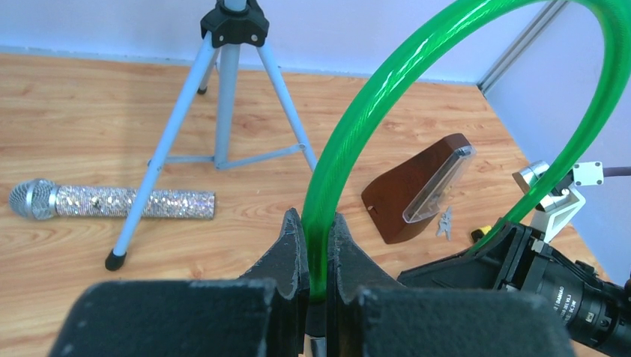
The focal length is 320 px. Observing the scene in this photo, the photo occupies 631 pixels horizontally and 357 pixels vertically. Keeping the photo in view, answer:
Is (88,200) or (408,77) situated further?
(88,200)

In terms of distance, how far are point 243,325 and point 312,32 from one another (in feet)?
2.383

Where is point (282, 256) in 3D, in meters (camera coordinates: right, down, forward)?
(-0.009, 0.022, 0.092)

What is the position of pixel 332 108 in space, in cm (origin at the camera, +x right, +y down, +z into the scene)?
(3.6, -14.7, 68.8)

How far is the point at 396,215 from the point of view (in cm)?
50.7

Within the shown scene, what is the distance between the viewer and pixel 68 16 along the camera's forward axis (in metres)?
0.540

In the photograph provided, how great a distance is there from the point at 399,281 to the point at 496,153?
23.45 inches

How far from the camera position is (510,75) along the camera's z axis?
2.923 ft

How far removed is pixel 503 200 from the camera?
0.681 m

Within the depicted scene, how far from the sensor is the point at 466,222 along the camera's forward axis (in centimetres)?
61.7

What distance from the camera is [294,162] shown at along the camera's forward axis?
581 millimetres

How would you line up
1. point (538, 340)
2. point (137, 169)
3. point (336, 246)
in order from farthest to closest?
point (137, 169)
point (336, 246)
point (538, 340)

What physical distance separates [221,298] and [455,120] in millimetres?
854

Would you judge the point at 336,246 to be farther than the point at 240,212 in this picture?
No

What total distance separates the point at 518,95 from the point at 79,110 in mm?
1005

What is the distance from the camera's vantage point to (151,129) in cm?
53.4

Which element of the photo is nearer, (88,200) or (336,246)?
(336,246)

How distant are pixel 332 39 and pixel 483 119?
0.451 m

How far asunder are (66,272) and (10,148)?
20.7cm

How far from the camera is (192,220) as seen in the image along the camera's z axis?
469 millimetres

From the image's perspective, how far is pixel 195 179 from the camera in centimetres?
50.7

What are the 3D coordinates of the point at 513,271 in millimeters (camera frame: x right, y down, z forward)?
(159, 75, 254)

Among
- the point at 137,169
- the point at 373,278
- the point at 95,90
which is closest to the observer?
the point at 373,278
